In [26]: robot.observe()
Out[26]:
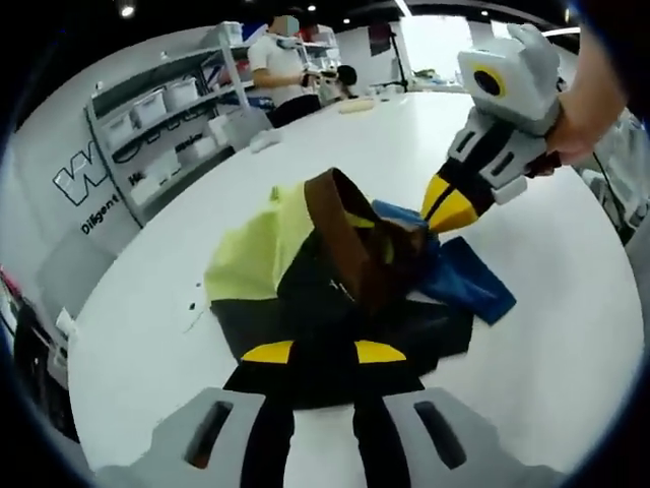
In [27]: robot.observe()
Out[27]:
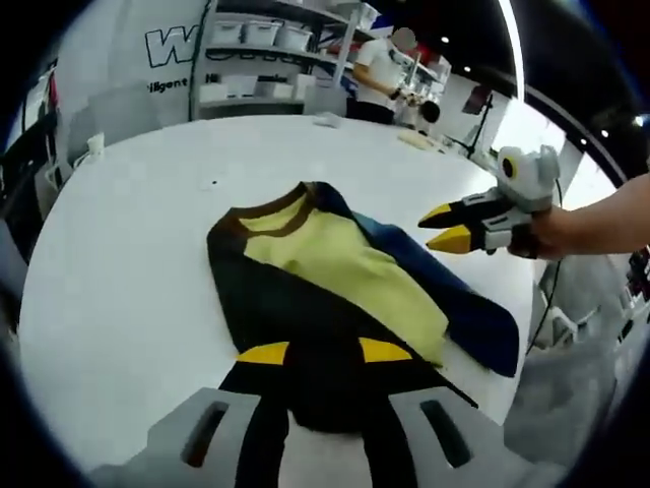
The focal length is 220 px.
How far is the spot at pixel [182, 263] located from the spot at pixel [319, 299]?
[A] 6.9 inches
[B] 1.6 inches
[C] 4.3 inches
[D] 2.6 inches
A
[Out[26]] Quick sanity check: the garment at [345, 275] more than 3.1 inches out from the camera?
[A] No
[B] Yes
B
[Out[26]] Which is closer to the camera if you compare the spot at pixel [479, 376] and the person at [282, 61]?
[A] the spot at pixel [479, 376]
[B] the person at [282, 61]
A
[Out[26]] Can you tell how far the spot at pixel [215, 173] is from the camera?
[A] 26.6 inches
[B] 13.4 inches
A
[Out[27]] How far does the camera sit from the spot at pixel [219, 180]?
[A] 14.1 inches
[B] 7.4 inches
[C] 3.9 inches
A
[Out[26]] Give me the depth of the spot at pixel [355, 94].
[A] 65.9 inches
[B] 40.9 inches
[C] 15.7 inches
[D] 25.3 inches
A
